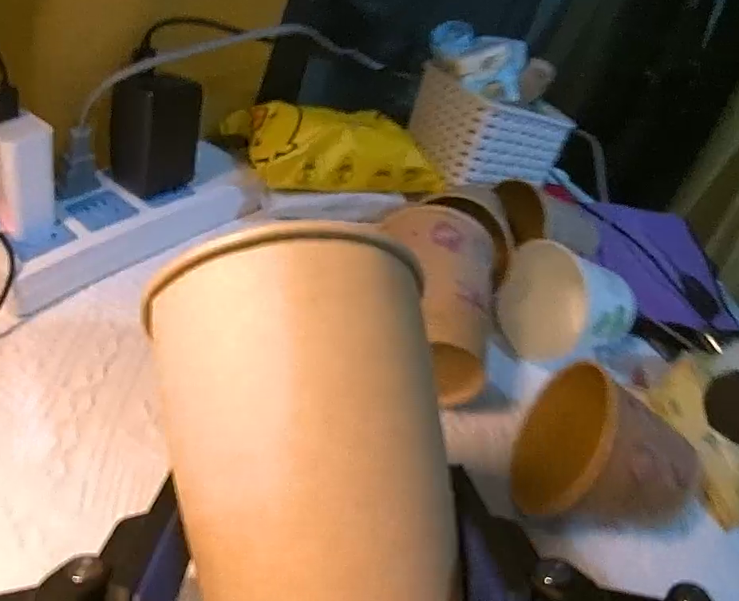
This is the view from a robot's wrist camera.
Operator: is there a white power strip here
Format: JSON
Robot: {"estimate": true}
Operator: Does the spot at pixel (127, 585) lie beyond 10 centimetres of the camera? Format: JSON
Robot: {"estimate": false}
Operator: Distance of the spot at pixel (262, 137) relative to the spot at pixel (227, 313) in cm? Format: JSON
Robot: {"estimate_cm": 24.9}
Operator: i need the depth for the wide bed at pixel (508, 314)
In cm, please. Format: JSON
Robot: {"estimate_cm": null}
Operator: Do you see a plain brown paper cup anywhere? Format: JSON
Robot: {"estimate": true}
